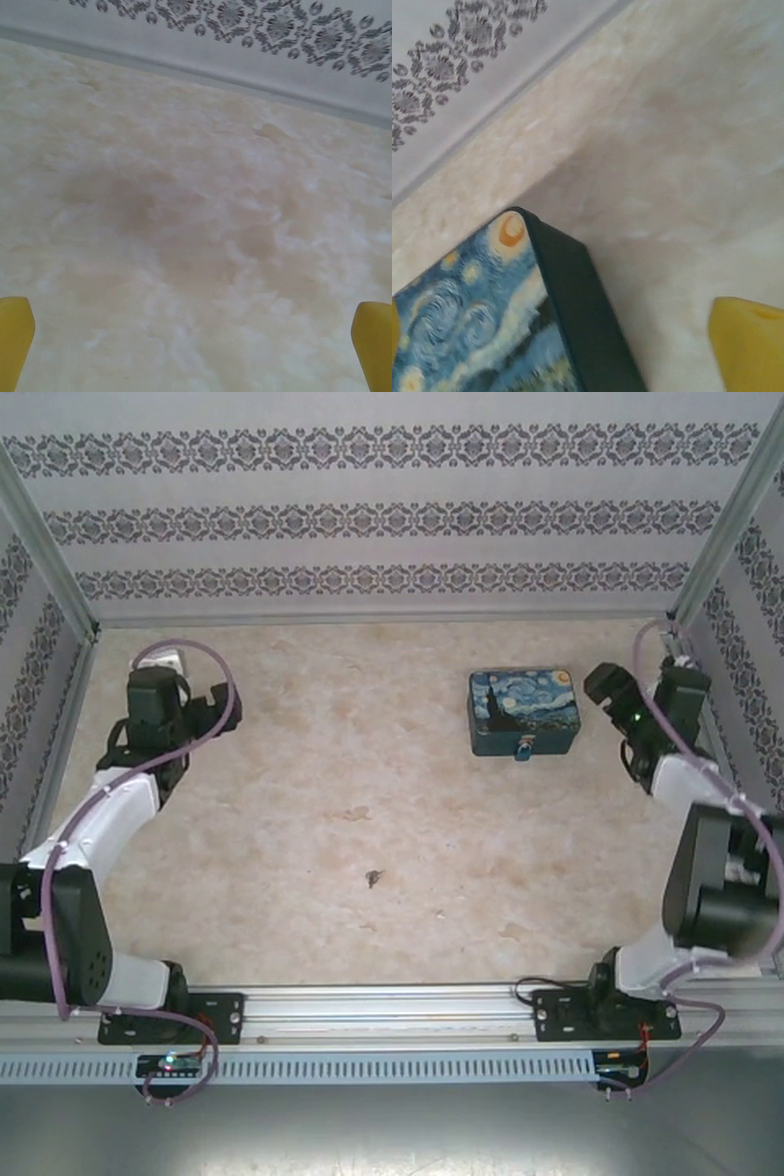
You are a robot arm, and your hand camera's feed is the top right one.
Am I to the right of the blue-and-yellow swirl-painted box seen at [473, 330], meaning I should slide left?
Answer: Yes
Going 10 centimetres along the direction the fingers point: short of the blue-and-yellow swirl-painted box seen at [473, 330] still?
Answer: No
